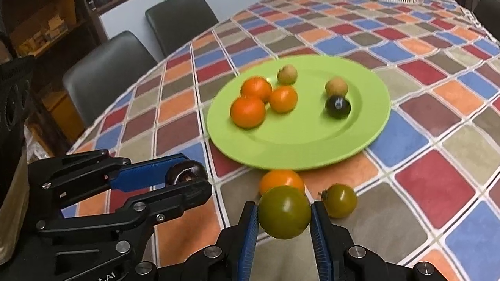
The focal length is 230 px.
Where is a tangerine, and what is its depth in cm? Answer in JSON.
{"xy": [247, 110], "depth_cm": 25.2}
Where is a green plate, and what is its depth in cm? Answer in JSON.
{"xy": [304, 138], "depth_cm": 24.8}
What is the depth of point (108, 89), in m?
0.682
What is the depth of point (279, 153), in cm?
22.4
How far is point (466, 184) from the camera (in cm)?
17.6
